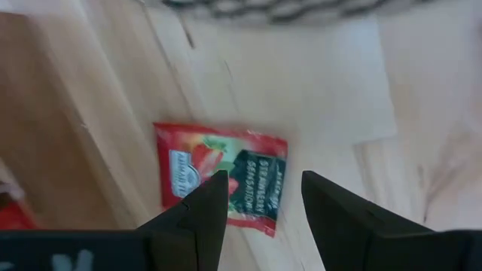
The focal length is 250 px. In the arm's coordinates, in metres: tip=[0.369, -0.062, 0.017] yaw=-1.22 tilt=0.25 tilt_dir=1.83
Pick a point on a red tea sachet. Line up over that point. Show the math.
Red tea sachet: at (254, 181)
Going straight down, the gripper lands at: (273, 161)
Gap right in the picture: about -0.010 m
Gap up in the picture: about -0.012 m
Picture right, in the arm's axes = (cos(yaw), sin(yaw)) = (cos(-1.22), sin(-1.22)) = (0.344, -0.939)
Picture up, in the arm's axes = (-sin(yaw), cos(yaw)) = (0.939, 0.344)
Move = gap right * picture right + gap up * picture up = -0.010 * (0.344, -0.939) + (-0.012) * (0.939, 0.344) = (-0.015, 0.005) m
Target = tip + move = (0.369, -0.062) + (-0.015, 0.005) = (0.354, -0.057) m
Length of the move = sqrt((-0.015)^2 + 0.005^2) = 0.016 m
Lined up already (within 0.02 m)? 0.016 < 0.02, so yes
